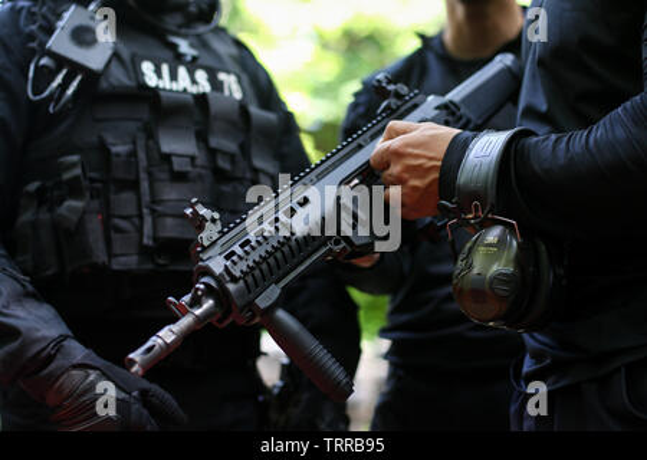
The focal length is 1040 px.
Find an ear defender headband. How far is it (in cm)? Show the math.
Location: (496, 247)
Endpoints: (473, 141), (515, 329)
Apparent span = sqrt((515 - 473)^2 + (329 - 141)^2) = 193 px
Actual span ≈ 20.6 cm
Distance from the camera = focal length * actual span / apparent span = 1040 * 20.6 / 193 = 111.0 cm
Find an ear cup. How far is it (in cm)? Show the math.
Location: (489, 276)
Endpoints: (483, 322), (495, 226)
Apparent span = sqrt((495 - 483)^2 + (322 - 226)^2) = 97 px
Actual span ≈ 10.4 cm
Distance from the camera = focal length * actual span / apparent span = 1040 * 10.4 / 97 = 111.5 cm
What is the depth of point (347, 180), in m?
1.303
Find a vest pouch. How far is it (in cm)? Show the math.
Location: (128, 200)
Endpoints: (125, 131), (130, 269)
Apparent span = sqrt((130 - 125)^2 + (269 - 131)^2) = 138 px
Actual span ≈ 18.3 cm
Distance from the camera = focal length * actual span / apparent span = 1040 * 18.3 / 138 = 137.9 cm
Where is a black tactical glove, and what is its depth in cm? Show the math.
Location: (104, 398)
Endpoints: (23, 384), (186, 416)
Apparent span = sqrt((186 - 23)^2 + (416 - 384)^2) = 166 px
Actual span ≈ 19.3 cm
Distance from the camera = focal length * actual span / apparent span = 1040 * 19.3 / 166 = 120.9 cm
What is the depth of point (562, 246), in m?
1.141
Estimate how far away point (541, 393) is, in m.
1.165
